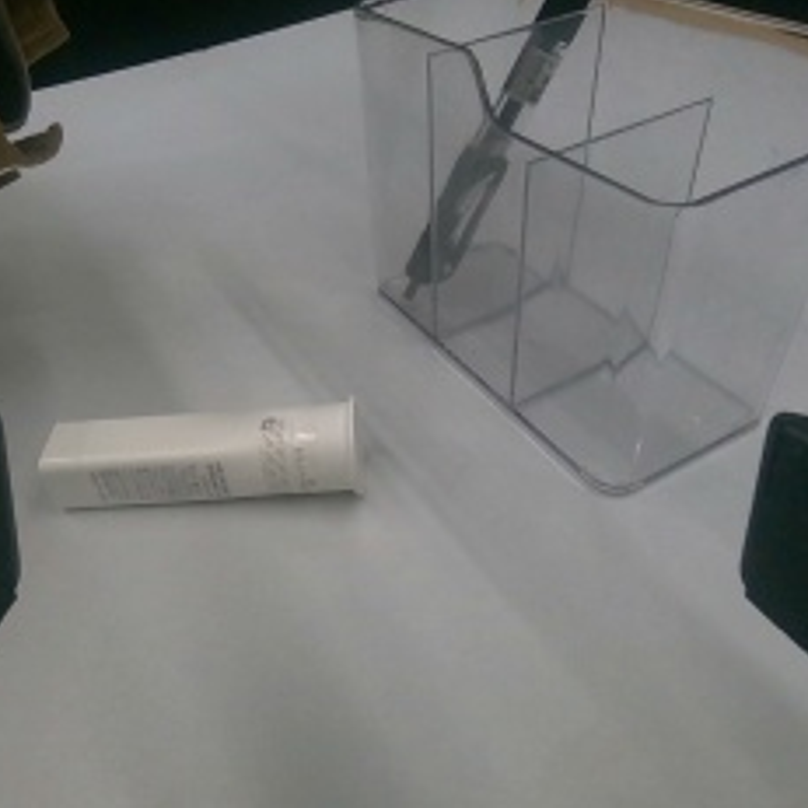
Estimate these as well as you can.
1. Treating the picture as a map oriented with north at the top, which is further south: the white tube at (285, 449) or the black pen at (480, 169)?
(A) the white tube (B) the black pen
A
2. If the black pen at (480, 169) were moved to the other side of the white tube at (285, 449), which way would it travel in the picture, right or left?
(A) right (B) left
B
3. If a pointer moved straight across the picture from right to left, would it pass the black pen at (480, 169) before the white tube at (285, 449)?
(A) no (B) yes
B
